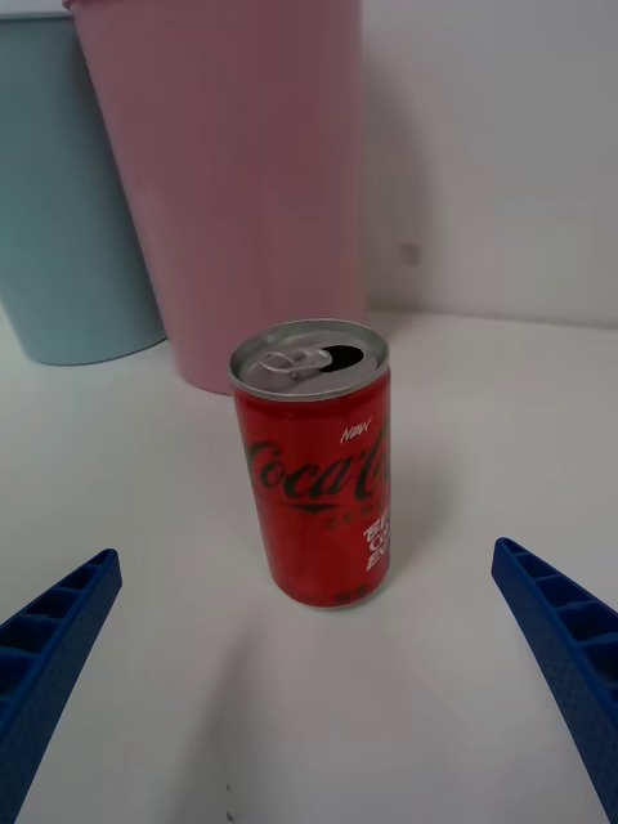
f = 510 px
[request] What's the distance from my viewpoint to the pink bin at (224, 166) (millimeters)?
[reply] roughly 263 mm
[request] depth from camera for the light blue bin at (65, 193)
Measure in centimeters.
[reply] roughly 33.8 cm
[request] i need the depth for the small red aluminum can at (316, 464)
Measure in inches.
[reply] roughly 6.1 in
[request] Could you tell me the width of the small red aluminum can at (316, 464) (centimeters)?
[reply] roughly 4.8 cm
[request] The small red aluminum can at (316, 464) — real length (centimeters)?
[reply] roughly 11.0 cm
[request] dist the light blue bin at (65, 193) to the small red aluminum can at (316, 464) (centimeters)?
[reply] roughly 29.6 cm
